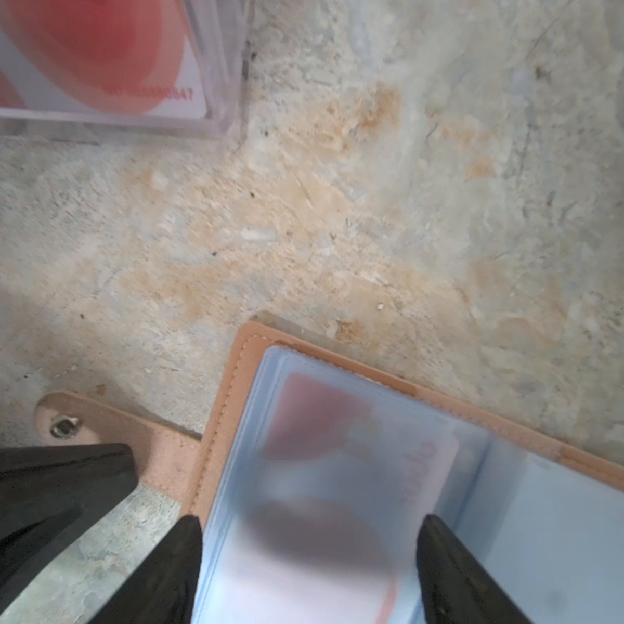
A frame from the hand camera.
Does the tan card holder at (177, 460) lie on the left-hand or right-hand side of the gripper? left
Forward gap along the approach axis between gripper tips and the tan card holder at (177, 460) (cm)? approx. 2.8 centimeters
